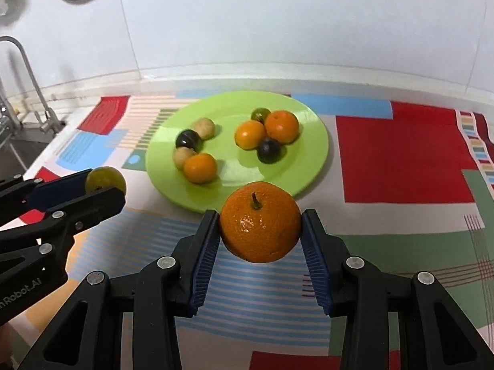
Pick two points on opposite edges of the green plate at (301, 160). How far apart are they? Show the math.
Physical size ≈ 21.6 cm
Edges: (146, 167), (326, 131)
Apparent size = √((326 - 146)² + (167 - 131)²) = 184 px
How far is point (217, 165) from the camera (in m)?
0.255
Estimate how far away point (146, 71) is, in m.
0.397
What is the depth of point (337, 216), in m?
0.222
